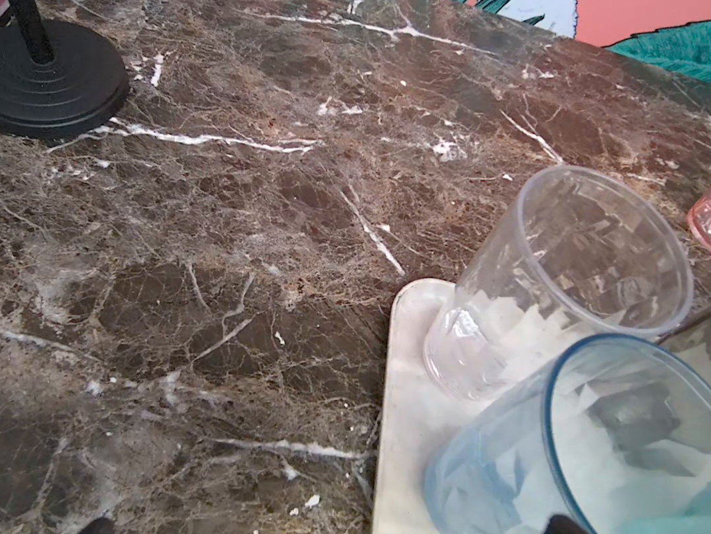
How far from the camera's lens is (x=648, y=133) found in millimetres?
523

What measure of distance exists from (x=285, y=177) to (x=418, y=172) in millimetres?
119

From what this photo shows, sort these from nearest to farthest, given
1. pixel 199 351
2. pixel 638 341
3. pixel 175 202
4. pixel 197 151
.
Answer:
pixel 638 341
pixel 199 351
pixel 175 202
pixel 197 151

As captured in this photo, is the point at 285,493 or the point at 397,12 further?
the point at 397,12

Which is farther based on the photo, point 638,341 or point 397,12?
point 397,12

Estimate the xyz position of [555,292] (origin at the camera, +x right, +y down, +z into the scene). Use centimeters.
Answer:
(8.0, 1.0, 18.8)

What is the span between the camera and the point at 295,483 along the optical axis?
0.256m

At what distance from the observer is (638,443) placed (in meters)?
0.200

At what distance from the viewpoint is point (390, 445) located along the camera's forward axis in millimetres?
276

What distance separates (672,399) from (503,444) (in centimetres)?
7.0

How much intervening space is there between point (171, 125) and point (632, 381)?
35.2 centimetres

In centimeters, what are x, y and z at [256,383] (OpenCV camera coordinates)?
(-6.4, 6.9, 27.8)

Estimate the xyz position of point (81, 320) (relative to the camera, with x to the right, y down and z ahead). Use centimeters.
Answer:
(-17.3, 3.1, 26.9)

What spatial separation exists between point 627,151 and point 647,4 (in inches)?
7.72

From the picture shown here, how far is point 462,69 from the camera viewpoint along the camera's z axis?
0.497 metres

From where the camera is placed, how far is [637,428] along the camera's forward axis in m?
0.200

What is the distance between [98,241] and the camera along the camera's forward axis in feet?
0.977

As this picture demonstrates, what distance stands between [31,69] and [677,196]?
0.594m

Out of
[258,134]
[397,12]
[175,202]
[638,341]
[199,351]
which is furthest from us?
[397,12]

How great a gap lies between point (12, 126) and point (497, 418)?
37.1 centimetres

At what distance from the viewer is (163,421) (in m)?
0.254

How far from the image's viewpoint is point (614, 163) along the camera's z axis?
48.2 centimetres
